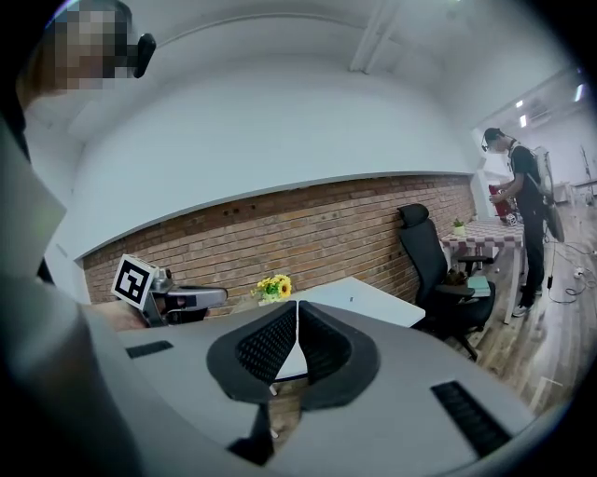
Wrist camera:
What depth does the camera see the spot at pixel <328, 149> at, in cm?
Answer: approx. 83.6 cm
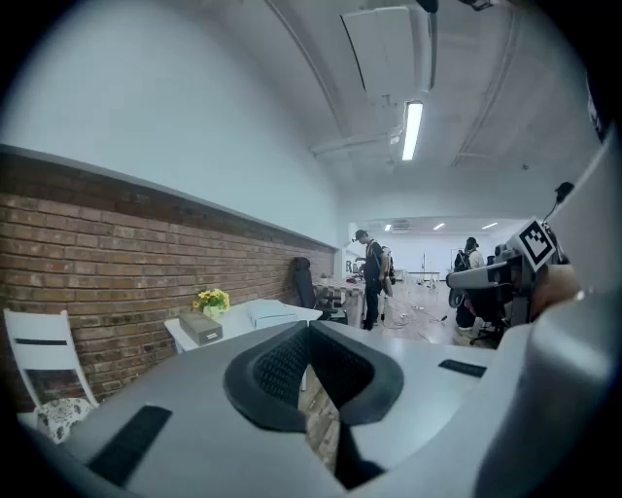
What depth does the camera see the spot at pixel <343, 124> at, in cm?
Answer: approx. 178.9 cm
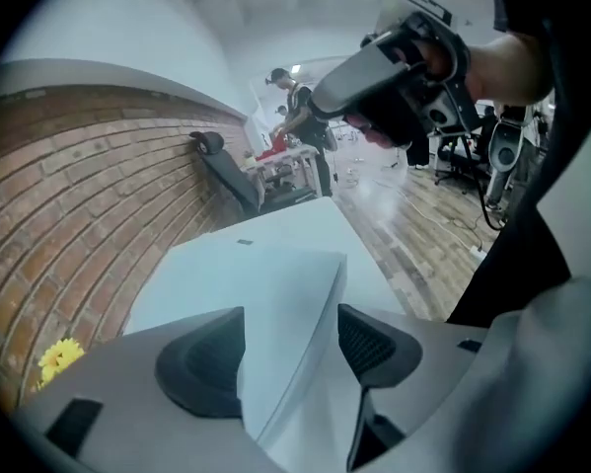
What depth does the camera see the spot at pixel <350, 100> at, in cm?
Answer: approx. 8.1 cm
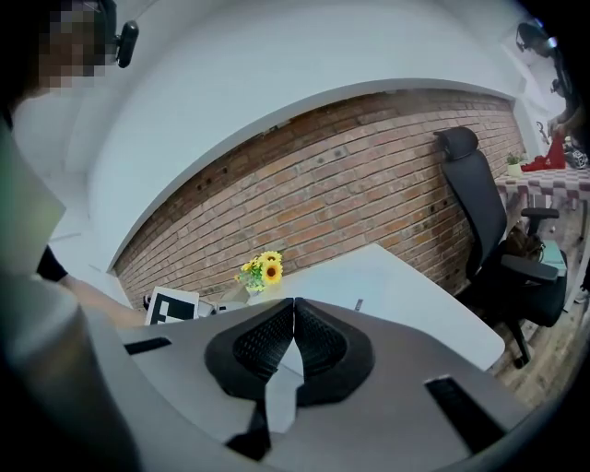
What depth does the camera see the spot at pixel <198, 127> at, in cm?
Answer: approx. 46.3 cm
